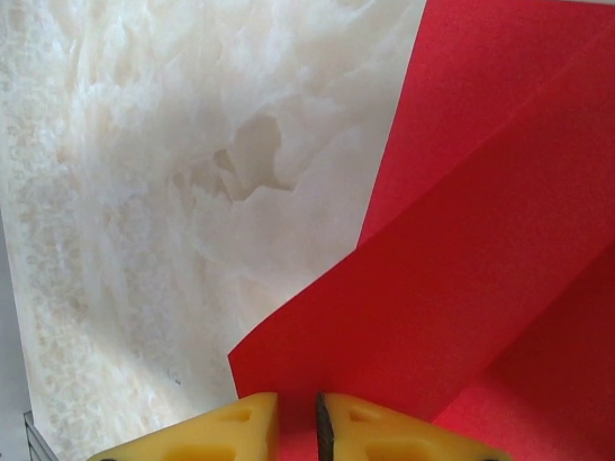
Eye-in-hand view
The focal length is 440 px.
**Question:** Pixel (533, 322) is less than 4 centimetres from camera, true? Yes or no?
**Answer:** no

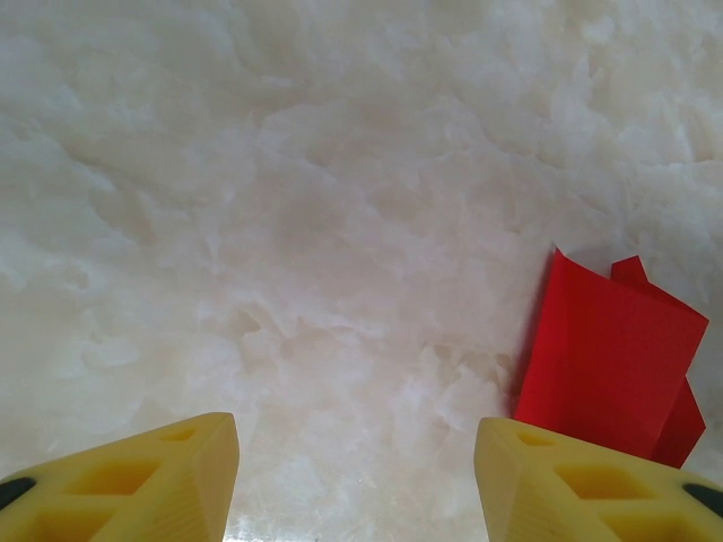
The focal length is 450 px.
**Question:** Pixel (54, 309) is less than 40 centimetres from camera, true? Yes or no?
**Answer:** yes

